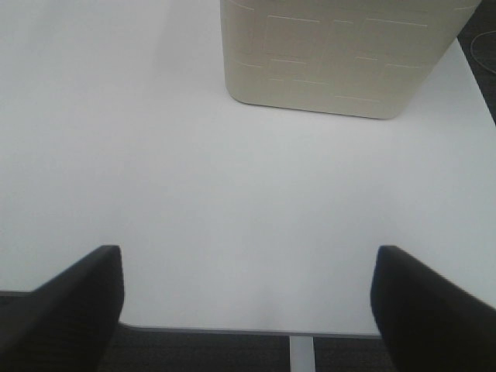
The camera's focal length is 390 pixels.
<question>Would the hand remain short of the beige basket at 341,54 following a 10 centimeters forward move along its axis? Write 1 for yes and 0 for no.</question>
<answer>1</answer>
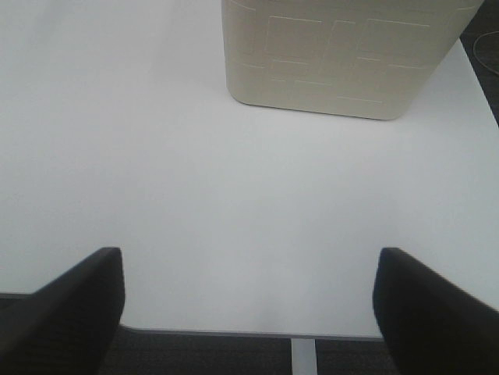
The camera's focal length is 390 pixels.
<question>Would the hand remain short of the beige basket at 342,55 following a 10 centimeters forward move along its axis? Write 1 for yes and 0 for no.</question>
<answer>1</answer>
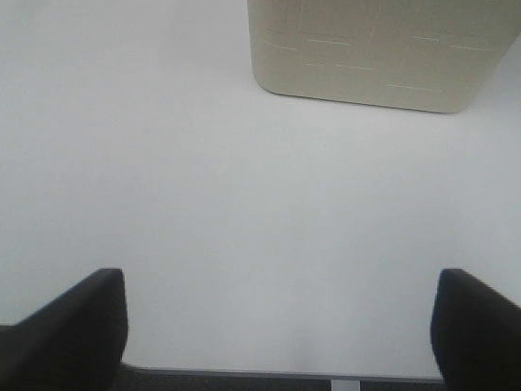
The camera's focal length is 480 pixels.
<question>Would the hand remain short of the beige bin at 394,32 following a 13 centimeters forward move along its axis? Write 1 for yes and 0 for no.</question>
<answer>1</answer>
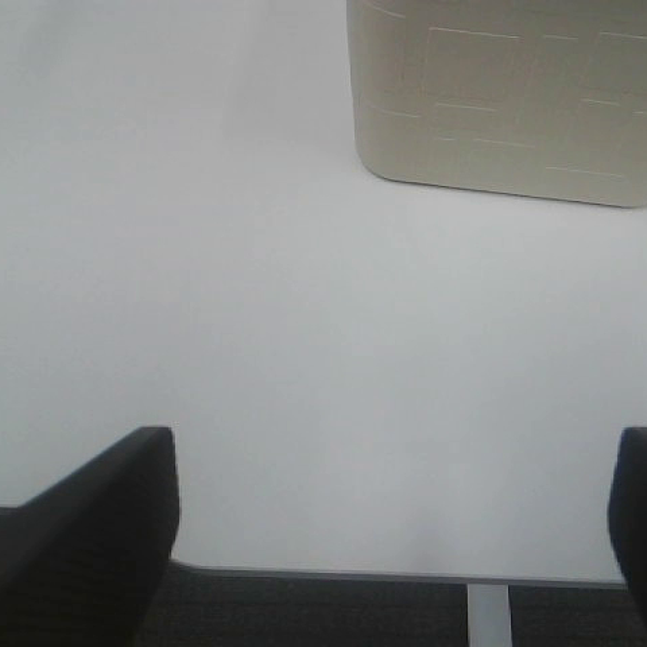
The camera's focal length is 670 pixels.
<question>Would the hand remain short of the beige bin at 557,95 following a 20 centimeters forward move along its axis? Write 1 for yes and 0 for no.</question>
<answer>1</answer>
